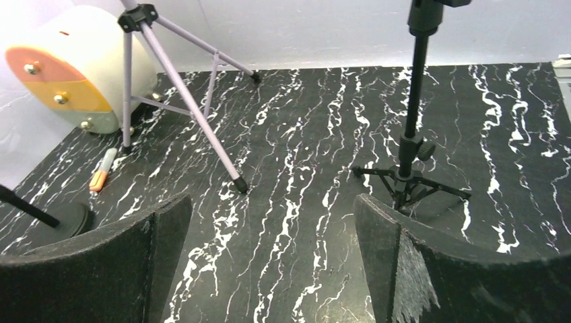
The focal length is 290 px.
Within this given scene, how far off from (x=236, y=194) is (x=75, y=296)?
0.46 m

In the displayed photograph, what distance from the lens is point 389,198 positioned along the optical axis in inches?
17.54

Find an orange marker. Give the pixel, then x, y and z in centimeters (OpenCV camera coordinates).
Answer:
[102,171], at (-40.3, 1.6, 63.7)

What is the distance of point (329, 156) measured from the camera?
1.723ft

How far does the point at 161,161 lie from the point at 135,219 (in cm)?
57.1

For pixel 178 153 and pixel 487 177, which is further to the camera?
pixel 178 153

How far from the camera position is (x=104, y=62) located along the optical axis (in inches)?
23.79

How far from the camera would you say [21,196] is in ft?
2.21

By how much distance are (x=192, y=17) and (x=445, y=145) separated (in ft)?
2.18

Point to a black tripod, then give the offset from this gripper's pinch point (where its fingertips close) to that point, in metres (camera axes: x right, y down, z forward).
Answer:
[411,182], offset (0.163, 0.004, 0.211)

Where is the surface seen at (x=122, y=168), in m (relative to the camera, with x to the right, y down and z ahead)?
(-0.366, 0.009, 0.649)

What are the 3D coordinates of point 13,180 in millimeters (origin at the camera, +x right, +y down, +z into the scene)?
(-668, 40, 707)

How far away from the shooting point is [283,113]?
0.63 m

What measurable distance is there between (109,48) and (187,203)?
632mm

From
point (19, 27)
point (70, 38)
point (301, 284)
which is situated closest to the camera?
point (301, 284)

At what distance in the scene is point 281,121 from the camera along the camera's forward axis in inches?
24.30

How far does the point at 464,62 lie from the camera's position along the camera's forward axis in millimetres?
598

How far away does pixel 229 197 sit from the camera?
52.3cm

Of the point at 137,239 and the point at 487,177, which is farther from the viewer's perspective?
the point at 487,177
